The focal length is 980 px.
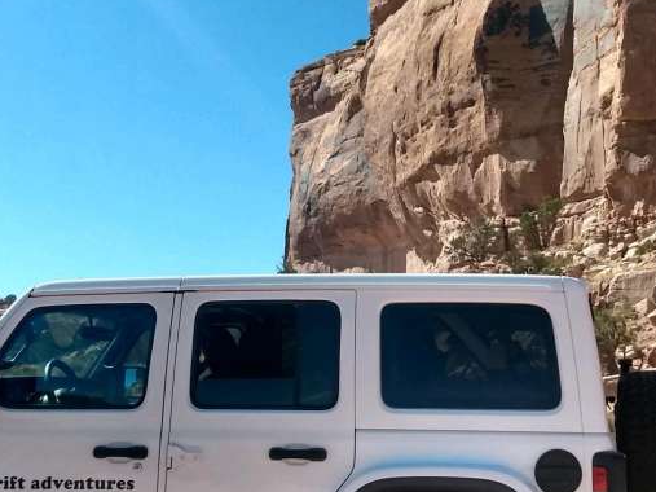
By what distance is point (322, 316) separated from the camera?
448cm

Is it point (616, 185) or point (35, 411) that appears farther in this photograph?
point (616, 185)

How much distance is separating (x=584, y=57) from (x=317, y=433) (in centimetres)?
3556

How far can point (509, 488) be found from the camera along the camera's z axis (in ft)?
13.1

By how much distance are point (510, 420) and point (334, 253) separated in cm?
4867

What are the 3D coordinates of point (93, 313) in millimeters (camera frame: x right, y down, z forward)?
(-1141, 333, 4801)

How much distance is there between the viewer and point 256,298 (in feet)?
15.0

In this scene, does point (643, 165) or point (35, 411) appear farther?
point (643, 165)

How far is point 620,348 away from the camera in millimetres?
23616

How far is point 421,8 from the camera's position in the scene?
152ft

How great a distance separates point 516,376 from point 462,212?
38.9 metres

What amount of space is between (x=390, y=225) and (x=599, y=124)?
51.3 feet

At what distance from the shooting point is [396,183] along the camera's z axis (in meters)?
46.5

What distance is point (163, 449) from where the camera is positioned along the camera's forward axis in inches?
172

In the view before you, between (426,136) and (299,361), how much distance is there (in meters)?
40.0

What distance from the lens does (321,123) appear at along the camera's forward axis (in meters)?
57.4

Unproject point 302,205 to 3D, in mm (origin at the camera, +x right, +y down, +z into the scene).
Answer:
(-1420, -2238, 54560)

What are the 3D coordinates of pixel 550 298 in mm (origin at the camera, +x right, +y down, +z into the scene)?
(985, 233, 4322)

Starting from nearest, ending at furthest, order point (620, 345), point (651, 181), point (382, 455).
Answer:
point (382, 455), point (620, 345), point (651, 181)

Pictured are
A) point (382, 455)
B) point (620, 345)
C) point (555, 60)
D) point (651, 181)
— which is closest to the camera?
point (382, 455)

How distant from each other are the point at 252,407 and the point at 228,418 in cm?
12

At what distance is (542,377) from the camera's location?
421cm
